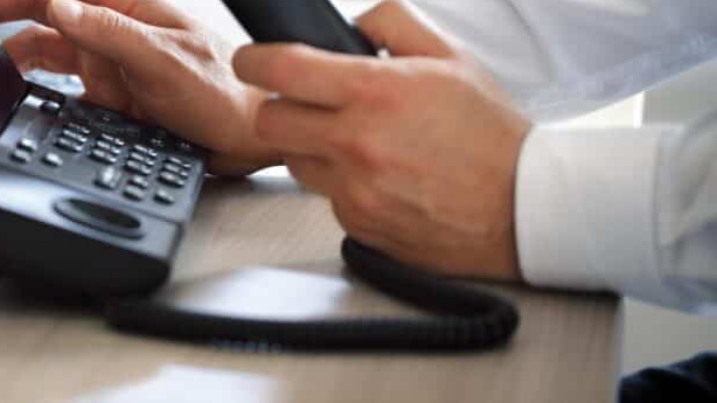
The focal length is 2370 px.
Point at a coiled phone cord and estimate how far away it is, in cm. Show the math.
Location: (346, 334)
Opposite edges: (112, 322), (514, 308)
Size in pixels = √((514 - 112)² + (322 - 308)²) = 402 px
True size ≈ 13.8 cm
Distance from the camera = focal length · true size / size in pixels = 2370 · 13.8 / 402 = 81.4 cm
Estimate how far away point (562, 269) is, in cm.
85.6
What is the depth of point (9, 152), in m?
0.873
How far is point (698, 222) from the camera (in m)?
0.847
